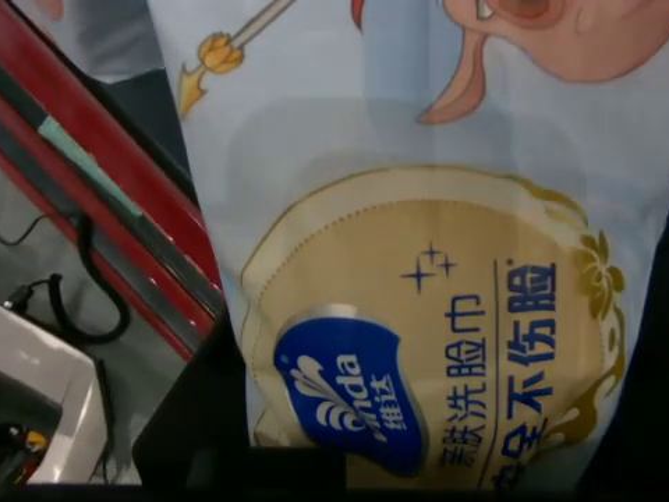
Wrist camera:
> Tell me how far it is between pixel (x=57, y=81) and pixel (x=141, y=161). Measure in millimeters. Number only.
73
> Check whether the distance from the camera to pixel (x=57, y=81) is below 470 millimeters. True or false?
true
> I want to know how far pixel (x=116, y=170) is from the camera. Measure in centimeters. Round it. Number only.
32
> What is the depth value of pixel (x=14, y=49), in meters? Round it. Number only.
0.32
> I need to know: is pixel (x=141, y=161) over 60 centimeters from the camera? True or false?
false
